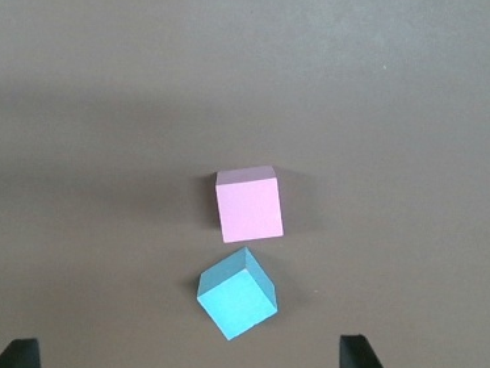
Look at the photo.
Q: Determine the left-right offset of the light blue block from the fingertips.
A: With respect to the gripper tips, the lateral displacement of the light blue block is 28 mm to the right.
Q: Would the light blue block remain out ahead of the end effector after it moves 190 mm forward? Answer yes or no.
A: Yes.
